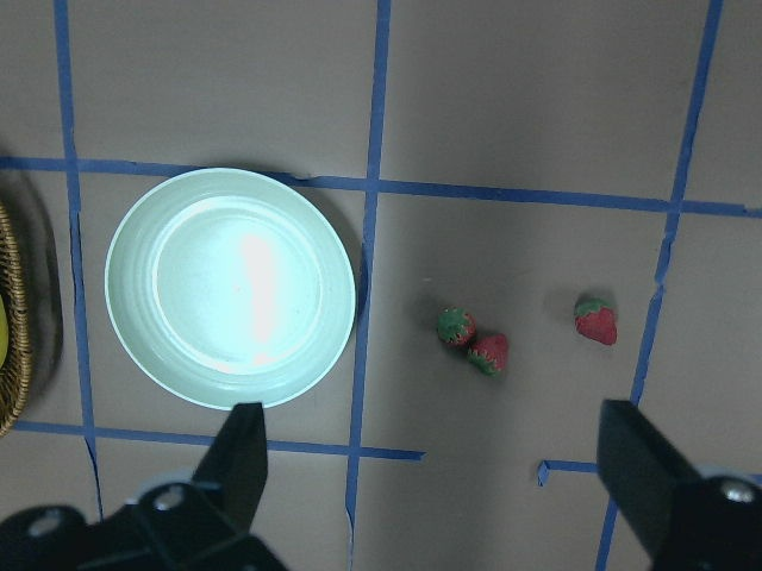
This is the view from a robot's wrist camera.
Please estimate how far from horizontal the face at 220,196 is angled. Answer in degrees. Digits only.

20

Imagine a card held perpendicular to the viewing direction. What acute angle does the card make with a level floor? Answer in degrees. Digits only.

15

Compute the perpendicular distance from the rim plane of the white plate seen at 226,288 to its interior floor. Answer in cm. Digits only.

2

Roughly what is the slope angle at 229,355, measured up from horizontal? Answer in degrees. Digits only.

6

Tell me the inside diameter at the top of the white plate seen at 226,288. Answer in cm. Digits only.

18

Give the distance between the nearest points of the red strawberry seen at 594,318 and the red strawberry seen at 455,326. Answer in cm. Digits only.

8

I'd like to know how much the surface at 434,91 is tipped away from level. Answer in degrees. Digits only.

0

